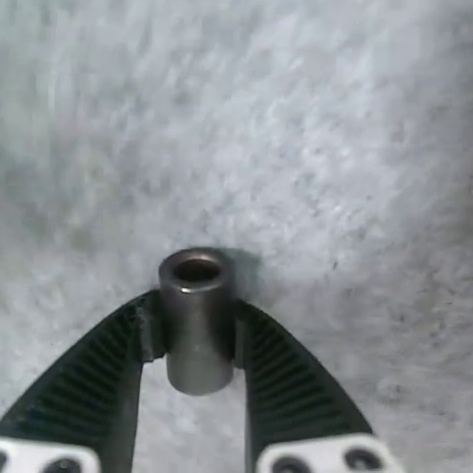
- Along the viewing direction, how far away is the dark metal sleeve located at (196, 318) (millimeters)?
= 107
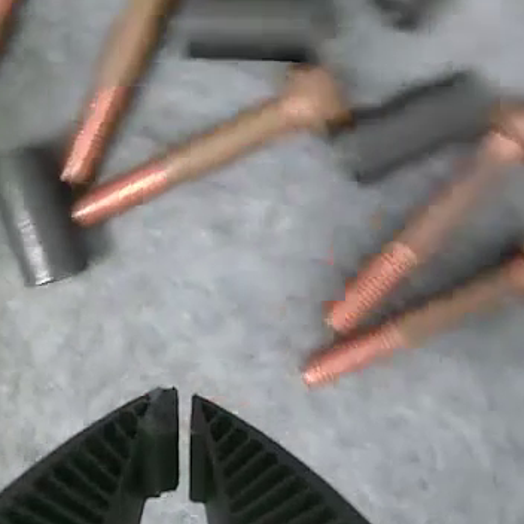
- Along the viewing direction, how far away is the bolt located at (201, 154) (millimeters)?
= 173
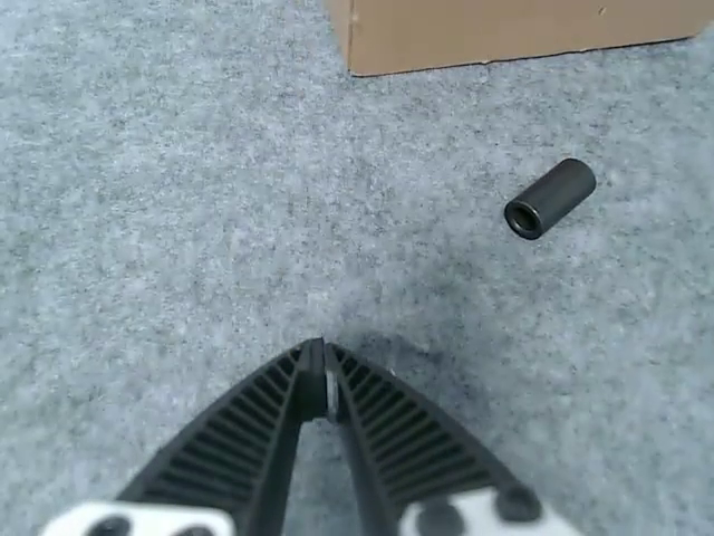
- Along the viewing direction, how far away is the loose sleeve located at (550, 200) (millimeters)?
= 193
